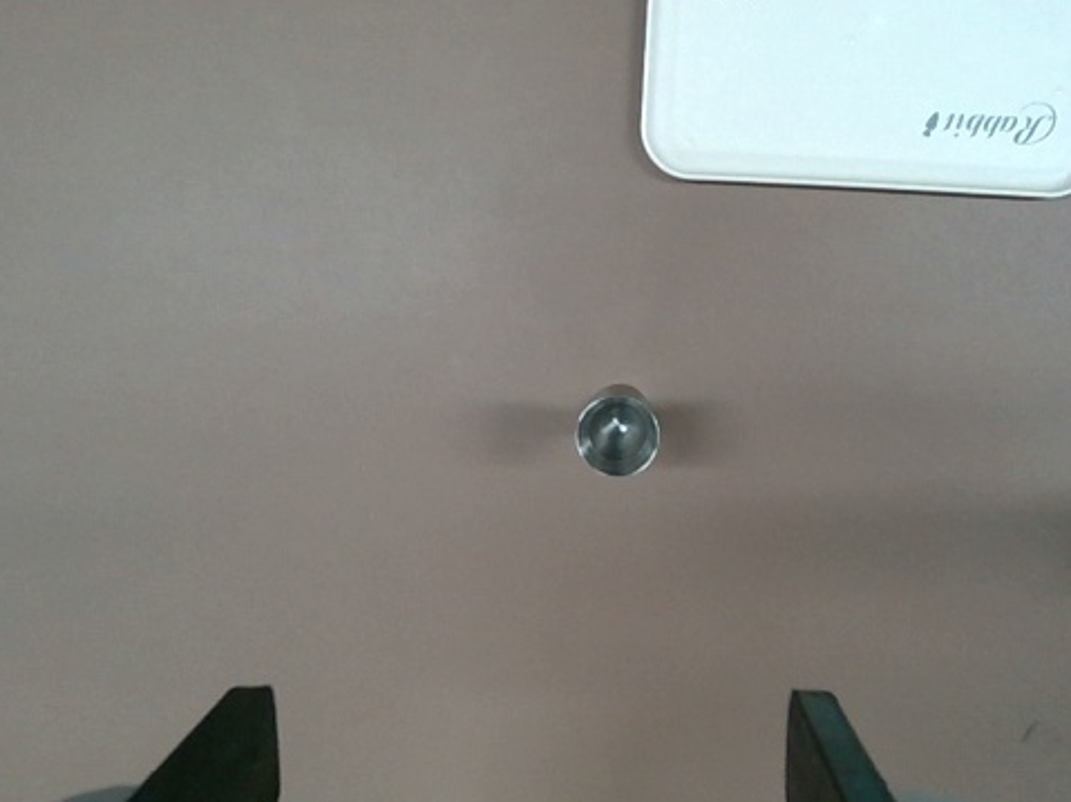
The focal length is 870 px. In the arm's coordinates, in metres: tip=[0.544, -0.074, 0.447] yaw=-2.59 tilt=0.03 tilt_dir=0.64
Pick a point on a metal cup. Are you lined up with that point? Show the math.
Metal cup: at (615, 432)
Spot straight below the gripper: (589, 464)
Error right in the image: about 0.017 m
Error up in the image: about 0.019 m
Image right, in the arm's axes = (cos(yaw), sin(yaw)) = (cos(-2.59), sin(-2.59)) = (-0.852, -0.524)
Image up, in the arm's axes = (-sin(yaw), cos(yaw)) = (0.524, -0.852)
Move = error right * image right + error up * image up = 0.017 * (-0.852, -0.524) + 0.019 * (0.524, -0.852) = (-0.005, -0.025) m
Goal = tip + move = (0.544, -0.074) + (-0.005, -0.025) = (0.539, -0.099) m
Length of the move = sqrt((-0.005)^2 + (-0.025)^2) = 0.025 m
Lined up (within 0.02 m)? 0.025 >= 0.02, so no
